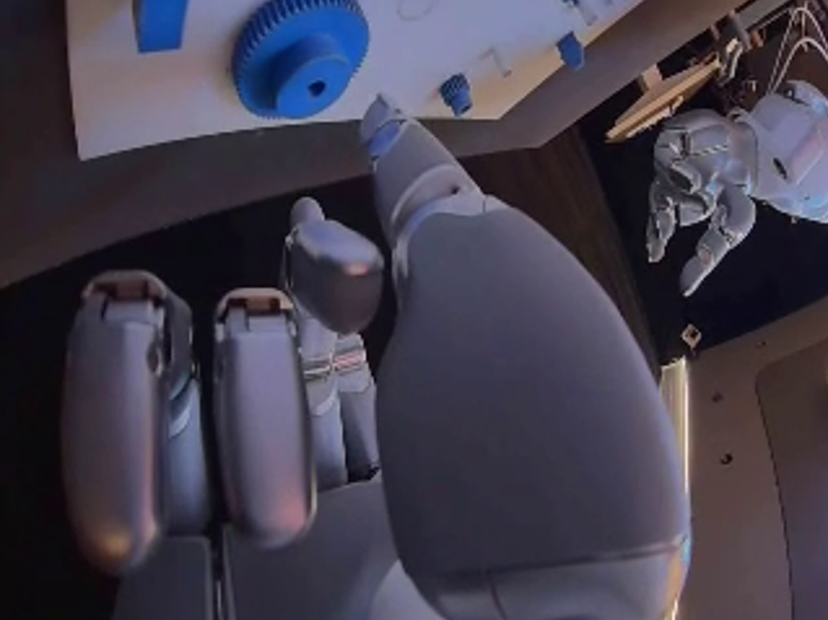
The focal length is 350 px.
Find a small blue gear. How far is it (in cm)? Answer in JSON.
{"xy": [299, 53], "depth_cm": 12.2}
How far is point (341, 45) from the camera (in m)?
0.13
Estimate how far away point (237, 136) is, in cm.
18.0
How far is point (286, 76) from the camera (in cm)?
12.4
